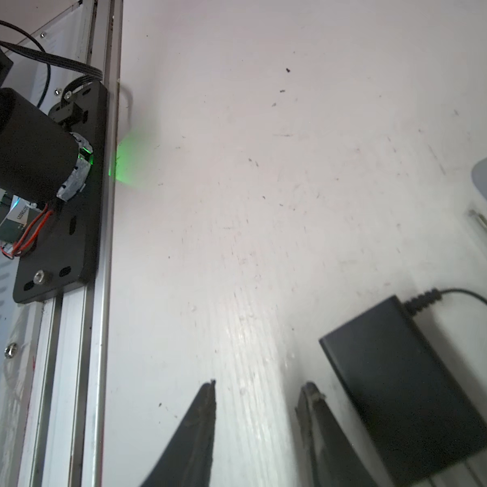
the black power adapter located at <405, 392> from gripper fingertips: 56 mm
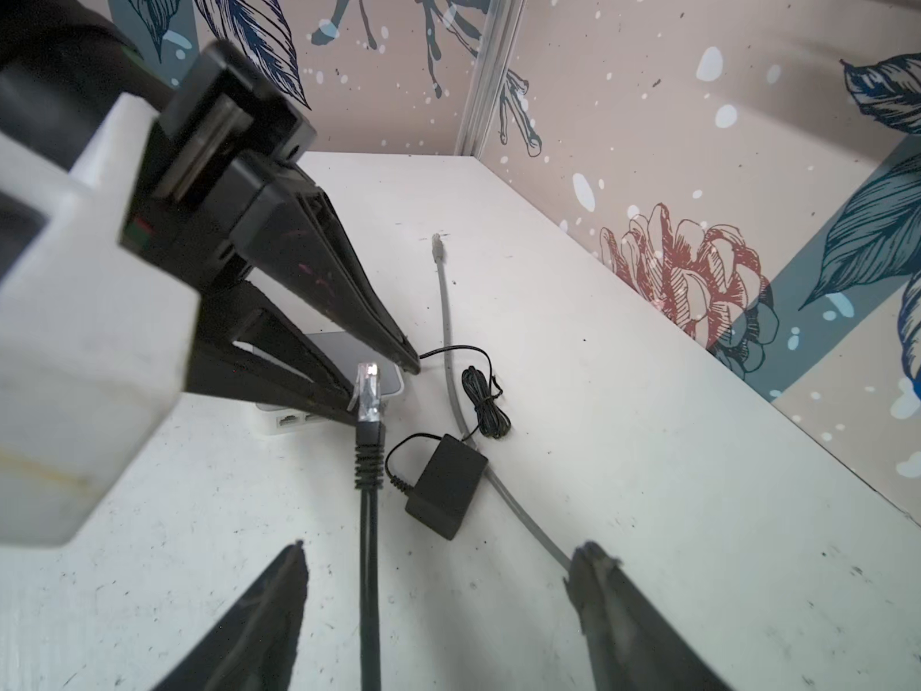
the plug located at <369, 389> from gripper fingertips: 65 mm
